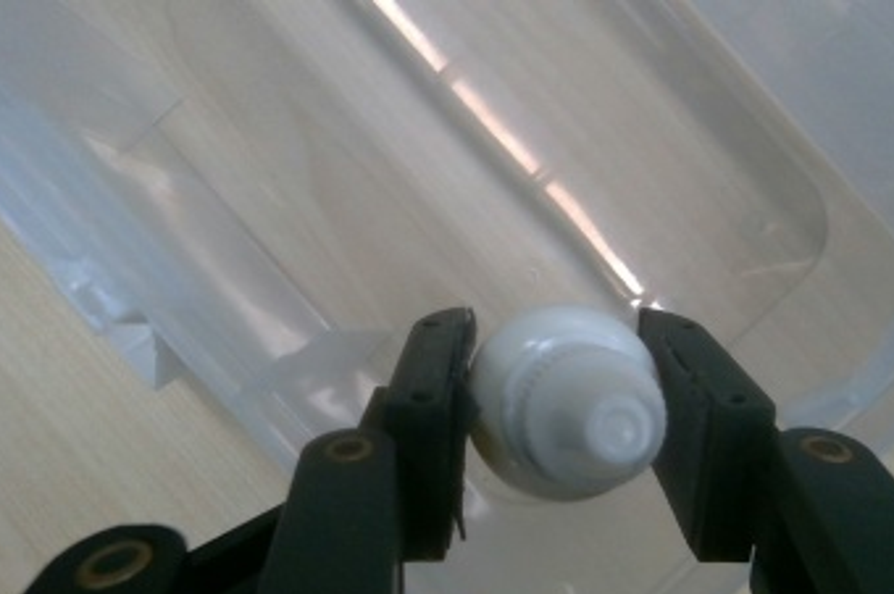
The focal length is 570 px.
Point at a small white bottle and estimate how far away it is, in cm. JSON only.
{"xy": [564, 377], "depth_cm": 7.7}
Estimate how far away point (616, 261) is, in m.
0.220
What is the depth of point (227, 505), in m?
0.219
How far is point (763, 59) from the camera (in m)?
0.221
